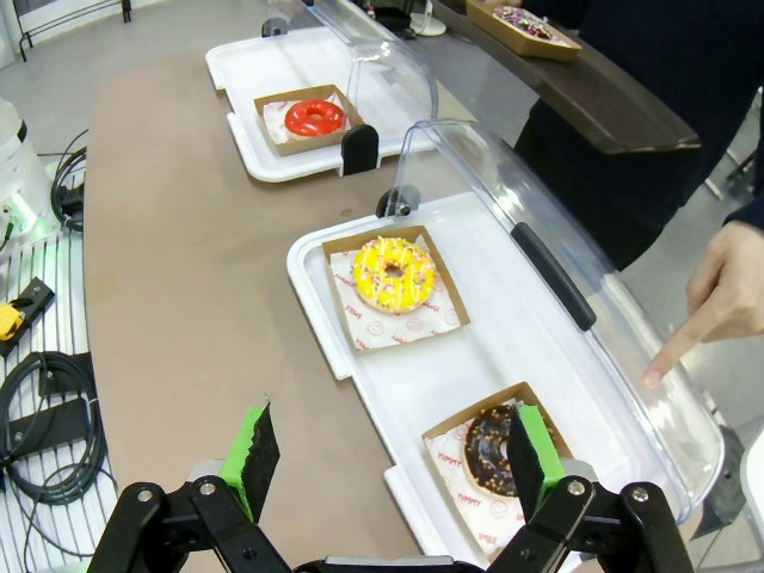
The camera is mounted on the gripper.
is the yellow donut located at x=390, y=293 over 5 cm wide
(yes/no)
Yes

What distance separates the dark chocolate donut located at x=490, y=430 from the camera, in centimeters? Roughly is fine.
Looks like 39 cm.

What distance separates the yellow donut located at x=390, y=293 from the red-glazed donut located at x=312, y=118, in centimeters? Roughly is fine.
I'd say 32 cm.

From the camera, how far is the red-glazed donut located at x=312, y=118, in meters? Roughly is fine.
Roughly 0.61 m.

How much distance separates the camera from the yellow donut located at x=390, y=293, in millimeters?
The depth is 465 mm.

